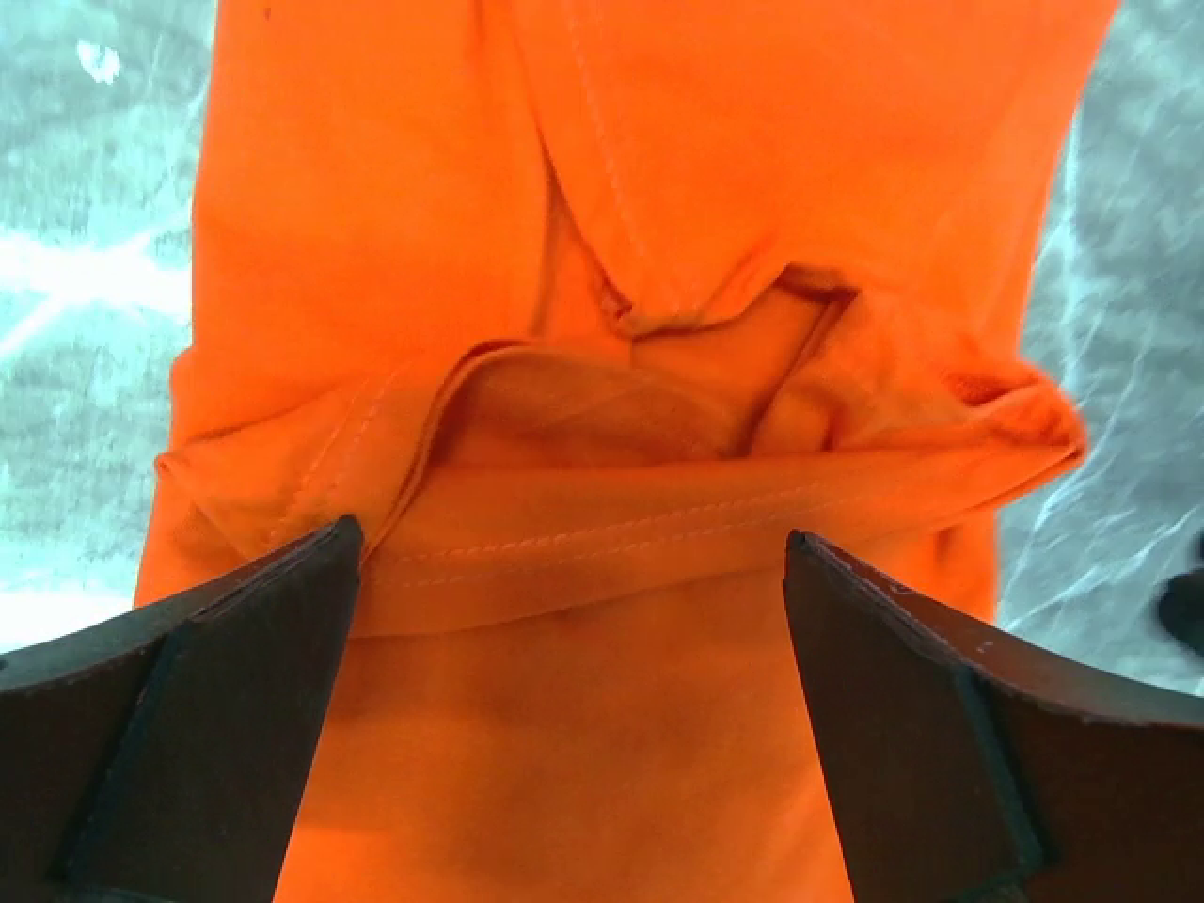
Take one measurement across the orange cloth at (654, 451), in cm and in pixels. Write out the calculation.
True span ≈ 21.7 cm
Edges: (166, 451), (1084, 451)
Span in the image = 1084 - 166 = 918 px
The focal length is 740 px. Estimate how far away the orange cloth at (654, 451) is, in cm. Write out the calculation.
Distance = focal length * true span / span in the image = 740 * 21.7 / 918 = 17.5 cm
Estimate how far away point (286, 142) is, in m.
0.150
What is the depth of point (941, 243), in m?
0.188
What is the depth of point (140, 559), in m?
0.158
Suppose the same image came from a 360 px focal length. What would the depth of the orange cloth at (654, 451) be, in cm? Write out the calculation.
Distance = focal length * true span / span in the image = 360 * 21.7 / 918 = 8.5 cm
